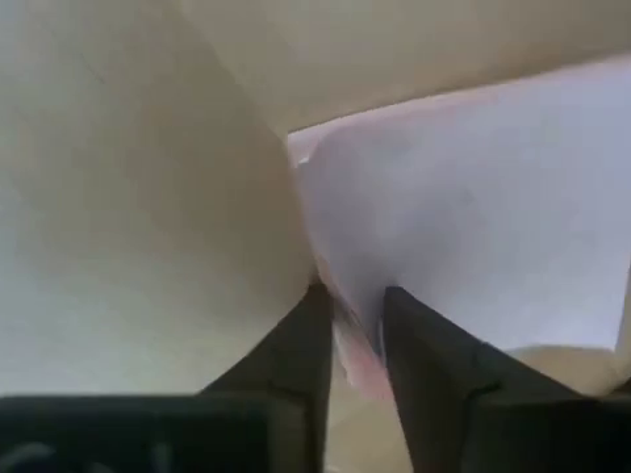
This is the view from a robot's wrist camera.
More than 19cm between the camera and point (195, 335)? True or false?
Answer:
false
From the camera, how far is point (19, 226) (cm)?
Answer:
8.2
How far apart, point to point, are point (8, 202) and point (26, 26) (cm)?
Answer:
3.2
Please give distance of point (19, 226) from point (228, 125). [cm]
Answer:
4.5
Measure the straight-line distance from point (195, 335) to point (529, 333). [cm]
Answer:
10.0
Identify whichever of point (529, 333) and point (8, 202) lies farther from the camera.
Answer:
point (529, 333)
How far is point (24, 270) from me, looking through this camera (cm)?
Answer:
8.6
